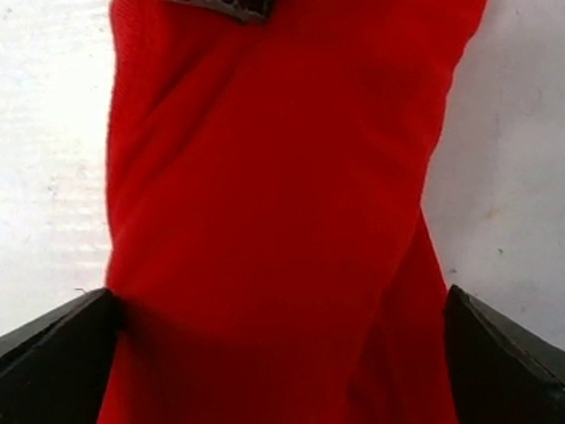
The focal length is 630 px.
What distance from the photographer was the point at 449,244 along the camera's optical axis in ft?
0.563

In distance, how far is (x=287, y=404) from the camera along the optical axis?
0.142 m

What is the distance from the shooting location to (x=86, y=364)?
129mm

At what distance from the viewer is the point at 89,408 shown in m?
0.131

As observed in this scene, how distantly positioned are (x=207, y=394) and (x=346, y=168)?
0.060 m

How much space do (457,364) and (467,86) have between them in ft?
0.246

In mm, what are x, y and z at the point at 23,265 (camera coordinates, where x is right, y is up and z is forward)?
(-83, -17, 201)

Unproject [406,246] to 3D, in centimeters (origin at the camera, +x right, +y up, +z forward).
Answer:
(3.0, -0.8, 15.0)

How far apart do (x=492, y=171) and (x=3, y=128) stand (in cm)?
14.8

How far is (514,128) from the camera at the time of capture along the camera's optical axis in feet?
0.543

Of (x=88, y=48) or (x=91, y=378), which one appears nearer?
(x=91, y=378)

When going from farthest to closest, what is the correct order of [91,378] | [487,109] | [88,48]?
[88,48] → [487,109] → [91,378]

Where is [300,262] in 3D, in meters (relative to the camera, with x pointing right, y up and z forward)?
(0.004, -0.011, 0.139)

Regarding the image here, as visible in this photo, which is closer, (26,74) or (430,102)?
(430,102)

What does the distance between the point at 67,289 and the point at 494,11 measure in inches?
5.88

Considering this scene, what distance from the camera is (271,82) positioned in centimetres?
13.7

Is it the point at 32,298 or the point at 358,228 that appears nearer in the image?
the point at 358,228

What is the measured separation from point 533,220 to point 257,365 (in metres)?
0.084

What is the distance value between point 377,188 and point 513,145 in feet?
0.161

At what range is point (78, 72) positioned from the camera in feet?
0.628

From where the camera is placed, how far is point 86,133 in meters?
0.192

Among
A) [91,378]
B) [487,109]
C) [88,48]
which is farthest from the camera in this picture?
[88,48]

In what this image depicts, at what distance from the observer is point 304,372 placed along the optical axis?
142 millimetres
